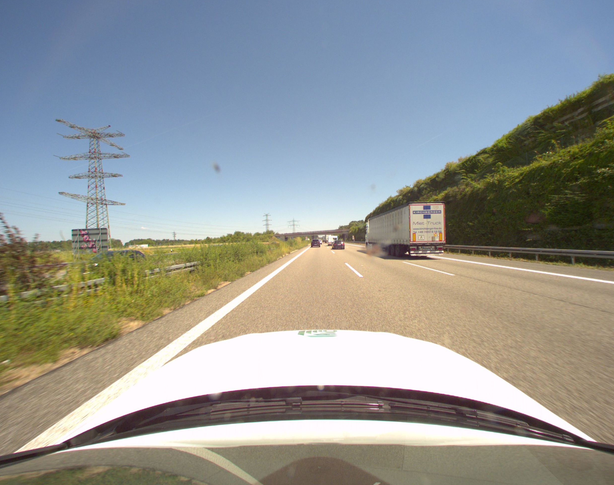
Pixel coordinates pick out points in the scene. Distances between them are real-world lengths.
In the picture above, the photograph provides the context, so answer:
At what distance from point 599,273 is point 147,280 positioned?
618 inches

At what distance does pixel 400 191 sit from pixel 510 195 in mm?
47912

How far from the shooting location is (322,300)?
5929 millimetres

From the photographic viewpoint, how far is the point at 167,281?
6286 mm

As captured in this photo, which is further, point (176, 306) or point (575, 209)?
point (575, 209)

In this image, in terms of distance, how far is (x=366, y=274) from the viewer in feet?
33.4

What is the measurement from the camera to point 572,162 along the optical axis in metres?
15.3

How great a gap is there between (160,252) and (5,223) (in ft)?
11.6

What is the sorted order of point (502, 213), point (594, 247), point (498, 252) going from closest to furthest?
point (594, 247) < point (498, 252) < point (502, 213)

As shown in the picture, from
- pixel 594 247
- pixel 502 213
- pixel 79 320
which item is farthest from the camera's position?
pixel 502 213

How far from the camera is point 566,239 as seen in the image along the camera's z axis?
1477 centimetres

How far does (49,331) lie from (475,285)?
31.9 feet

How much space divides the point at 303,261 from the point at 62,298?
13826mm

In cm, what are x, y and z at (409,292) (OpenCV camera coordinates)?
(291, 138, 674)

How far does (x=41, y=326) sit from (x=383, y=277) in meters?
9.10

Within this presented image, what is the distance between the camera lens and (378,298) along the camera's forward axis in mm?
6024

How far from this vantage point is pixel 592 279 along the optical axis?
8147 millimetres

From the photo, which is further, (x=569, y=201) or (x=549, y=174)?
(x=549, y=174)

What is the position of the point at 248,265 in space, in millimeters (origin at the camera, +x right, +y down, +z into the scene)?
(-3038, 1178, 12864)

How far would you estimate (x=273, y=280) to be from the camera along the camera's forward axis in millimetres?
9490

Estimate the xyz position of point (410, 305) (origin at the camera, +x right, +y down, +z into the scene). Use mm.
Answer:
(2350, 1401, 5430)

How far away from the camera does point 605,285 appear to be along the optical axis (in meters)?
6.81

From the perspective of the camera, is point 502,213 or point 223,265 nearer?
point 223,265
